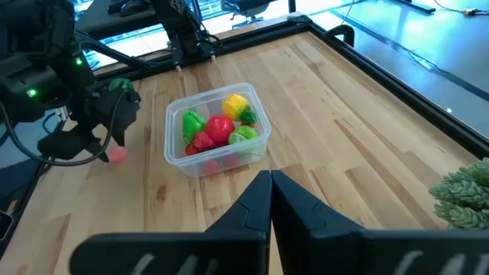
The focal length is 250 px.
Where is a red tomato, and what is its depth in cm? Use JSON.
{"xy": [219, 126], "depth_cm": 43.3}
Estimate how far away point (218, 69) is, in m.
0.669
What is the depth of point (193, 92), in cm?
60.6
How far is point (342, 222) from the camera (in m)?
0.061
